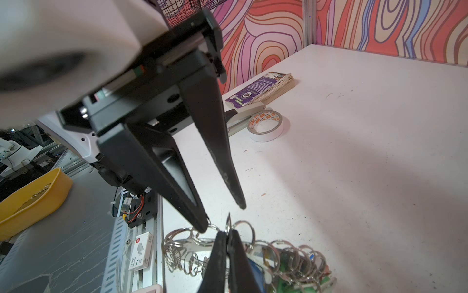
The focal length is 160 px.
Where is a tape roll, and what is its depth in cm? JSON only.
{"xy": [265, 122], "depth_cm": 42.7}
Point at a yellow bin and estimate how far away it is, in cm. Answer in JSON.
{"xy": [31, 216], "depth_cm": 49.4}
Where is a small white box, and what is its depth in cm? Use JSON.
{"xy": [143, 241], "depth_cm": 32.2}
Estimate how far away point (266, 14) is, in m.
0.61
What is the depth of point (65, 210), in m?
0.51
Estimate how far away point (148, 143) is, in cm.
9.7
